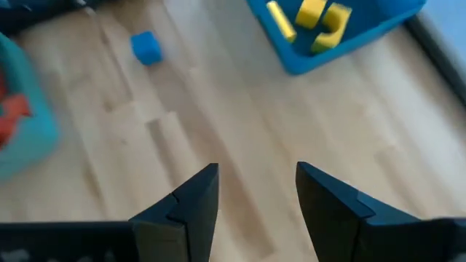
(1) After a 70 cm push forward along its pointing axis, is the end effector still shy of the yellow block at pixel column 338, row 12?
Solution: no
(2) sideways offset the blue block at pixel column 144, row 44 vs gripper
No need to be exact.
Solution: left 14 cm
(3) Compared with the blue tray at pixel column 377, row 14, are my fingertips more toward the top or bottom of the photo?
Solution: bottom
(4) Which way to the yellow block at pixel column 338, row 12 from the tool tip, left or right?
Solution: right
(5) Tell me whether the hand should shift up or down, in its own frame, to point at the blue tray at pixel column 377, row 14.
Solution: up
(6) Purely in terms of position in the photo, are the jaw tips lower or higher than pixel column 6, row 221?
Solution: higher
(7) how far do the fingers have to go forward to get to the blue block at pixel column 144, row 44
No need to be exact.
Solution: approx. 25 cm
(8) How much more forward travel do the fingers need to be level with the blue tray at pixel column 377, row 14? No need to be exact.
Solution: approx. 30 cm
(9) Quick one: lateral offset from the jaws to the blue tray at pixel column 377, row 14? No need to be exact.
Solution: right 20 cm
